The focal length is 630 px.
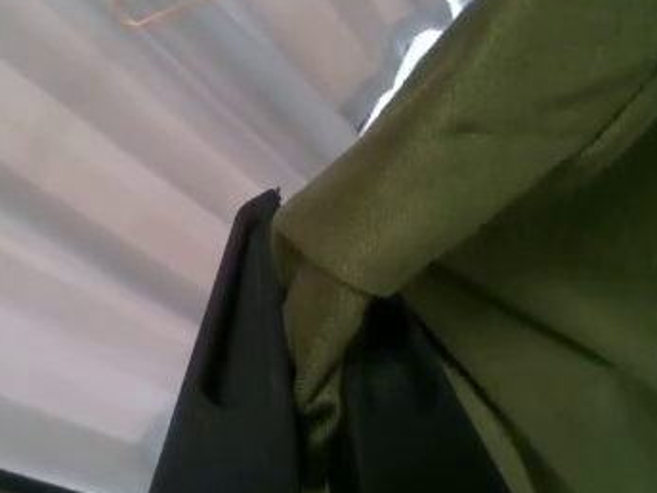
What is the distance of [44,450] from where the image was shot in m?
1.24

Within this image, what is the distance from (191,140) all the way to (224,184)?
14.3 cm

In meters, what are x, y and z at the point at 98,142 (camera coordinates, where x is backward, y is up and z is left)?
(-1.138, 0.200, 0.441)

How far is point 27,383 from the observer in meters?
1.19

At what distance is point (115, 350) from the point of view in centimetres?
132.1

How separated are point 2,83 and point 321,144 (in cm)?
77.2

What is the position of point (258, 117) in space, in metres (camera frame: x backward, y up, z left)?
(-1.388, 0.291, 0.160)

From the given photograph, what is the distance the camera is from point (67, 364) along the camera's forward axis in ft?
4.08

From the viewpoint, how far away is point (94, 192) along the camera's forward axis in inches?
46.03

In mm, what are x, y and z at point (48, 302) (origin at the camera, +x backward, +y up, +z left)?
(-1167, -113, 554)

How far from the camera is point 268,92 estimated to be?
1.38m

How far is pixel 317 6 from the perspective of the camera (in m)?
1.43

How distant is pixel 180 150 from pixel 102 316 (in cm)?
39.1

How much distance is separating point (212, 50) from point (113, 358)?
0.70 m

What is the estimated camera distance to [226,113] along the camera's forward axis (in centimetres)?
131.4

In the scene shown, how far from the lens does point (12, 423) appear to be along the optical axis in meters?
1.17

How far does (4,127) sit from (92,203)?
235mm

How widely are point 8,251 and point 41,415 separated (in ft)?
1.26
